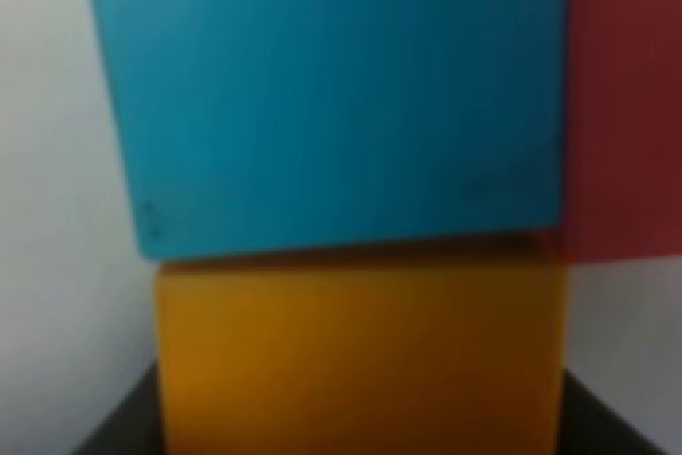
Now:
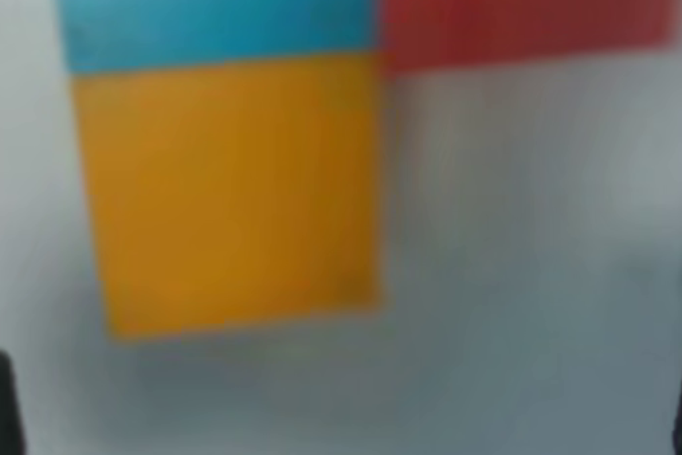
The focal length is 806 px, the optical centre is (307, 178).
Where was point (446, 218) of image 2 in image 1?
[604, 355]
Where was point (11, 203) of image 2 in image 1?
[55, 304]
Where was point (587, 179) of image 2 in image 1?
out of view
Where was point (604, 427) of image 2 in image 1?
out of view
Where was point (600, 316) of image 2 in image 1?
out of view
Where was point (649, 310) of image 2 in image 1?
out of view
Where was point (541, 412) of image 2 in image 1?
out of view
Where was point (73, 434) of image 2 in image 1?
out of view
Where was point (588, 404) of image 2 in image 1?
out of view
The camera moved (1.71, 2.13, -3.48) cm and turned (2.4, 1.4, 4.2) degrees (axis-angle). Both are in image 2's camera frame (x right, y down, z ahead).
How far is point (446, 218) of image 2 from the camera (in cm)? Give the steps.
Match in image 1: (604, 355)
Lens distortion: small
Without the rotation = (604, 355) rotated by (-2.4, -1.4, -4.2) degrees = (598, 367)
Parallax in x = 598 - 446 = 152 px
Pixels from centre = 598 - 307 = 291 px
Depth = (focal length * move right - pixels from centre * move ahead) / parallax = (806 * 1.71 - 291 * (-3.48)) / 152 = (1378.26 - (-1012.68)) / 152 = 2390.94 / 152 = 15.7 cm
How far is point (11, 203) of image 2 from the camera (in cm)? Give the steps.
Match in image 1: (55, 304)
Lens distortion: small
Without the rotation = (55, 304) rotated by (-2.4, -1.4, -4.2) degrees = (42, 359)
Parallax in y = 359 - 203 = 156 px
Pixels from centre = 359 - 178 = 181 px
Depth = (focal length * move down - pixels from centre * move ahead) / parallax = (806 * 2.13 - 181 * (-3.48)) / 156 = (1716.78 - (-629.88)) / 156 = 2346.66 / 156 = 15.0 cm
